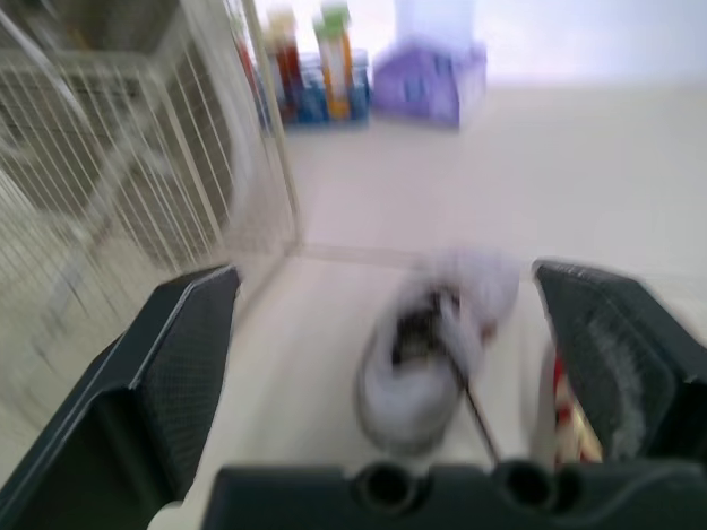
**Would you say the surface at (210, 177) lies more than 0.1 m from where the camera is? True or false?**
True.

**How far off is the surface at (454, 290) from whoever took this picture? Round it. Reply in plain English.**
In camera coordinates, the surface at (454, 290) has a depth of 0.26 m.

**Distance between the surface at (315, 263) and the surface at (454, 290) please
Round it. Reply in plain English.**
Taking depth into account, the surface at (315, 263) and the surface at (454, 290) are 0.13 m apart.

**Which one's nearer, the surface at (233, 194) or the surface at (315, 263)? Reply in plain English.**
Between the surface at (233, 194) and the surface at (315, 263), the one more in the foreground is the surface at (233, 194).

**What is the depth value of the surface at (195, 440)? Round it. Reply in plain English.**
Looking through the camera, the surface at (195, 440) is about 0.07 m away.

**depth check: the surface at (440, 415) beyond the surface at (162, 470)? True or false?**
True.

